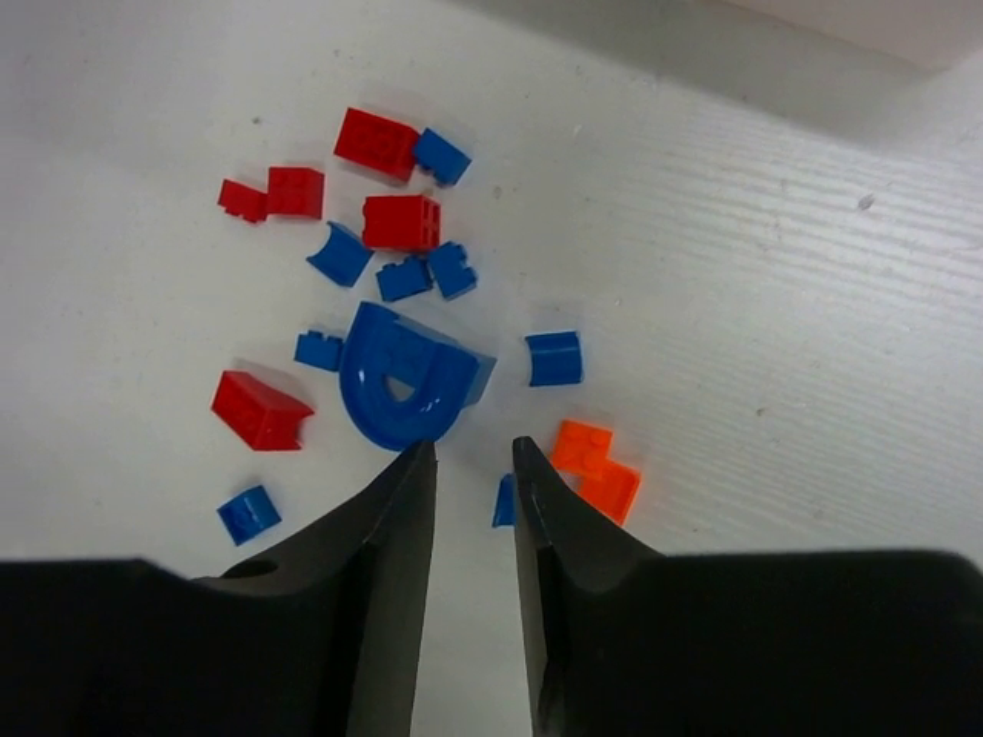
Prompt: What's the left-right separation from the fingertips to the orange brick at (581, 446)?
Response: Looks like 32mm to the right.

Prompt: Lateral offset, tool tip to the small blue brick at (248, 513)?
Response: About 83mm to the left, I think.

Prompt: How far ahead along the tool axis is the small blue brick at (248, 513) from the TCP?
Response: 20mm ahead.

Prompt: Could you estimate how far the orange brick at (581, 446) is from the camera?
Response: It's 185mm away.

